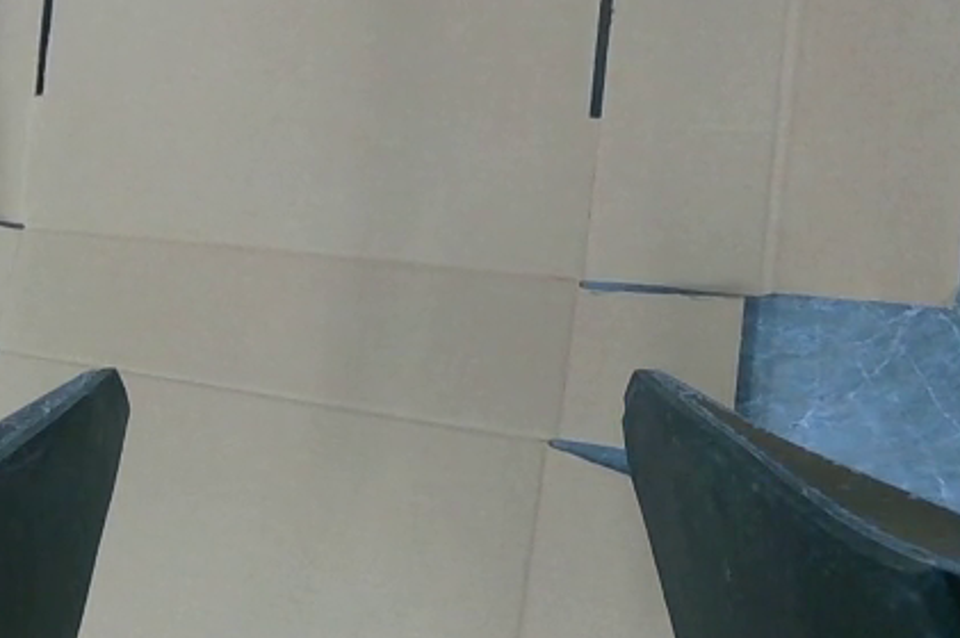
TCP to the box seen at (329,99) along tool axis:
22.0 cm
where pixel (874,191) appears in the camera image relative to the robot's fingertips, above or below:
Above
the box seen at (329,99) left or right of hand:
Left
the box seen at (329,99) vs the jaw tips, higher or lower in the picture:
Higher
